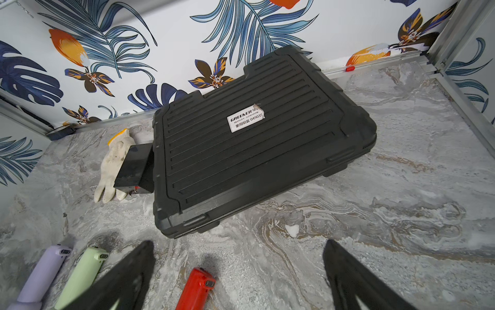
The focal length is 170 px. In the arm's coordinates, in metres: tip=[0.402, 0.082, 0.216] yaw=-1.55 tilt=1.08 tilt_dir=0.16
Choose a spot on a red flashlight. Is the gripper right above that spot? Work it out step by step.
Red flashlight: at (201, 282)
Going straight down, the gripper lands at: (275, 269)
Gap right in the picture ≈ -0.102 m
Gap up in the picture ≈ -0.016 m
Picture right, in the arm's axes = (cos(yaw), sin(yaw)) = (cos(-1.55), sin(-1.55)) = (0.021, -1.000)
Picture up, in the arm's axes = (-sin(yaw), cos(yaw)) = (1.000, 0.021)
Move = gap right · picture right + gap up · picture up = -0.102 · (0.021, -1.000) + (-0.016) · (1.000, 0.021) = (-0.018, 0.102) m
Goal = tip + move = (0.402, 0.082) + (-0.018, 0.102) = (0.384, 0.184) m
Distance to move = √((-0.018)² + 0.102²) = 0.104 m
Lined up (within 0.02 m)? 0.104 ≥ 0.02, so no
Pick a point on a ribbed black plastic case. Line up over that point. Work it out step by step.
Ribbed black plastic case: at (219, 170)
Going straight down, the gripper lands at: (275, 269)
Gap right in the picture ≈ -0.069 m
Gap up in the picture ≈ 0.121 m
Picture right, in the arm's axes = (cos(yaw), sin(yaw)) = (cos(-1.55), sin(-1.55)) = (0.021, -1.000)
Picture up, in the arm's axes = (-sin(yaw), cos(yaw)) = (1.000, 0.021)
Move = gap right · picture right + gap up · picture up = -0.069 · (0.021, -1.000) + 0.121 · (1.000, 0.021) = (0.120, 0.072) m
Goal = tip + move = (0.402, 0.082) + (0.120, 0.072) = (0.522, 0.154) m
Distance to move = √(0.120² + 0.072²) = 0.140 m
Lined up before moving (within 0.02 m)? 0.140 ≥ 0.02, so no
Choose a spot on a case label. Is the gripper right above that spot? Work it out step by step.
Case label: at (250, 115)
Going straight down, the gripper lands at: (275, 269)
Gap right in the picture ≈ -0.015 m
Gap up in the picture ≈ 0.217 m
Picture right, in the arm's axes = (cos(yaw), sin(yaw)) = (cos(-1.55), sin(-1.55)) = (0.021, -1.000)
Picture up, in the arm's axes = (-sin(yaw), cos(yaw)) = (1.000, 0.021)
Move = gap right · picture right + gap up · picture up = -0.015 · (0.021, -1.000) + 0.217 · (1.000, 0.021) = (0.217, 0.020) m
Goal = tip + move = (0.402, 0.082) + (0.217, 0.020) = (0.619, 0.102) m
Distance to move = √(0.217² + 0.020²) = 0.218 m
Lined up (within 0.02 m)? 0.218 ≥ 0.02, so no
